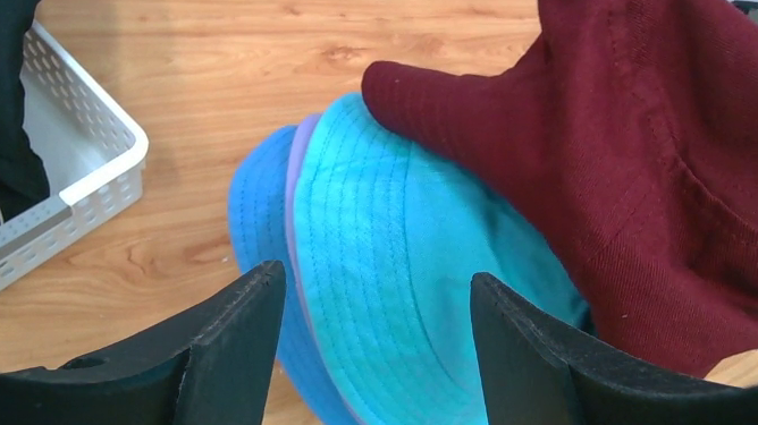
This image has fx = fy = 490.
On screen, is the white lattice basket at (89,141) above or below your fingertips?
Above.
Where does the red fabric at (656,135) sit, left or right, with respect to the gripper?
Right.
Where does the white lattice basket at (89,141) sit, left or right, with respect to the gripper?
Left.
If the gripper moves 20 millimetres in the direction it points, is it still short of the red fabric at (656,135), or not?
Yes.
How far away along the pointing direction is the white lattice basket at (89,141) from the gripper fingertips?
20.9 centimetres.
